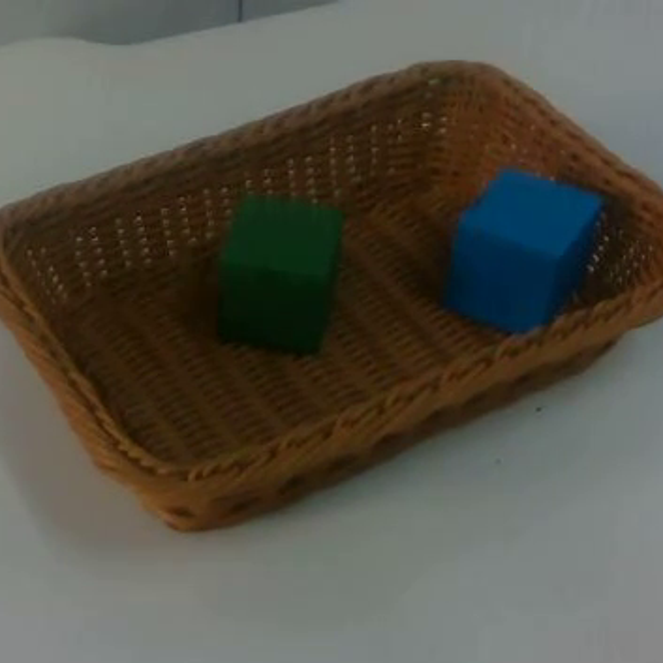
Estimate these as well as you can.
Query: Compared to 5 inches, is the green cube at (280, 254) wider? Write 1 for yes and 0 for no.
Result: 0
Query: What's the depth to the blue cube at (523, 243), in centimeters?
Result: 50.5 centimeters
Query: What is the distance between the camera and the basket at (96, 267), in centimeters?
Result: 55.4 centimeters
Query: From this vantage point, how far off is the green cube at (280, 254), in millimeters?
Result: 506 millimeters
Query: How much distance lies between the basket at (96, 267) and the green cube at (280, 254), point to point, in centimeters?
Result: 9.7 centimeters
